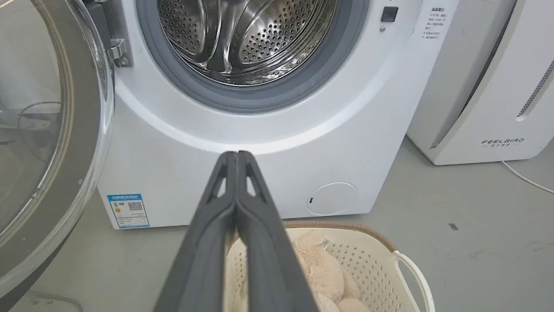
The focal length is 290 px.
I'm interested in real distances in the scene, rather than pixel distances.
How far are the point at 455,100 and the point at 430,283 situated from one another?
49.3 centimetres

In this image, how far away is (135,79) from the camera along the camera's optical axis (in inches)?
16.78

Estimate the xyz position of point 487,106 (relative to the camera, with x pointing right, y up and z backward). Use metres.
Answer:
(0.550, 0.131, -0.794)

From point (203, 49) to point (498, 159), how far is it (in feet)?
3.199

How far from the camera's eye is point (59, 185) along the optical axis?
27.6 cm

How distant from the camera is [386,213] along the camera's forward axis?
78.1 centimetres

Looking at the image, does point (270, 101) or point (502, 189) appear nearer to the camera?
point (270, 101)

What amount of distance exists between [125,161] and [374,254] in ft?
1.576

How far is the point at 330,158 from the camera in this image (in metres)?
0.587

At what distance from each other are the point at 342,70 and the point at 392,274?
349mm

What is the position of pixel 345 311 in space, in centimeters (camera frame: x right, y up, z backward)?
(10.7, -24.8, -47.6)

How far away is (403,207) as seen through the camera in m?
0.802

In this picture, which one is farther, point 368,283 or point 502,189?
point 502,189

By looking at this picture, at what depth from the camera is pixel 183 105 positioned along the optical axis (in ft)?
1.549

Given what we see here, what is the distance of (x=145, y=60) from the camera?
1.357 ft

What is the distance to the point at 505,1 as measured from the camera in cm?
65.5

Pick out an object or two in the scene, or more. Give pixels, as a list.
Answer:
- door (84, 115)
